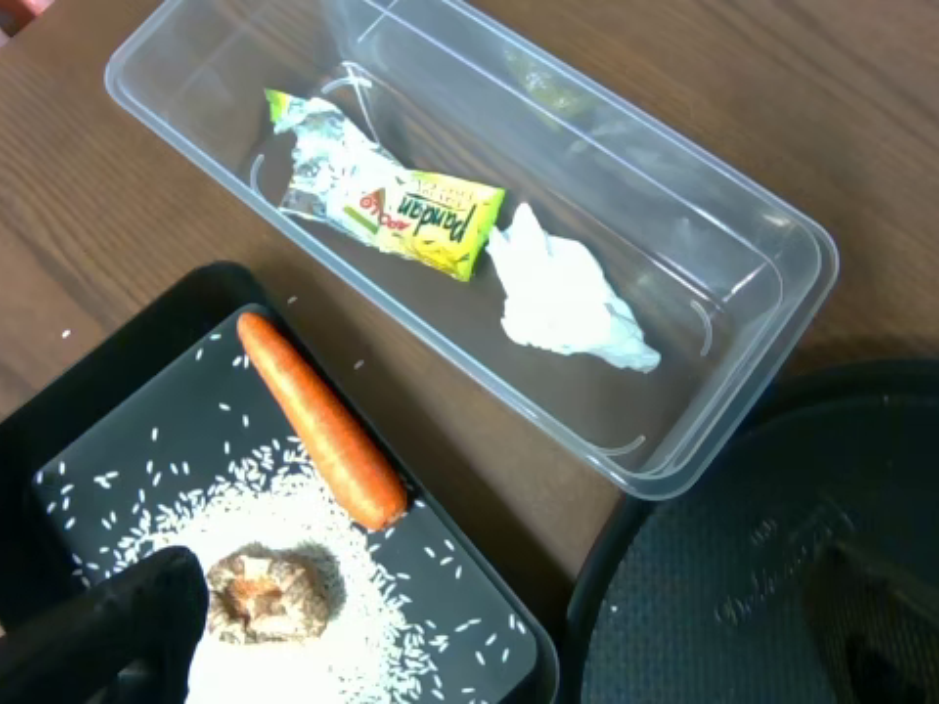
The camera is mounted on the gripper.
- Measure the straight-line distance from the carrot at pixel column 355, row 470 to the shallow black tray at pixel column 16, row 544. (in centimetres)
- approx 18.6 centimetres
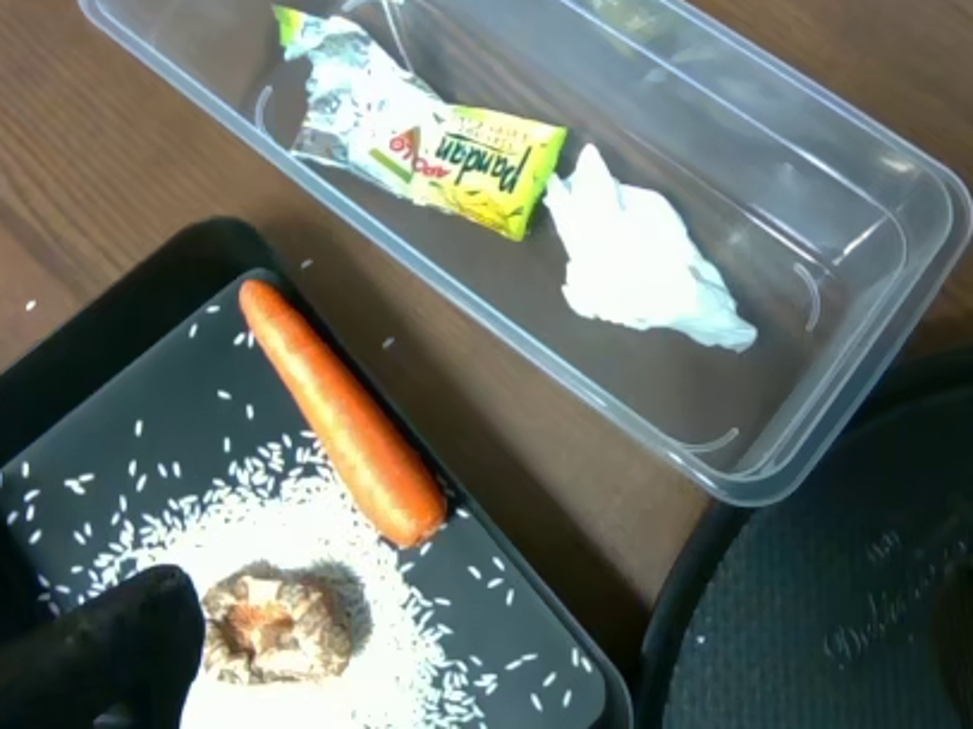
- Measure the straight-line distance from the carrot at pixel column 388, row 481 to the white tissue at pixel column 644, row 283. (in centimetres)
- approx 12.9 centimetres
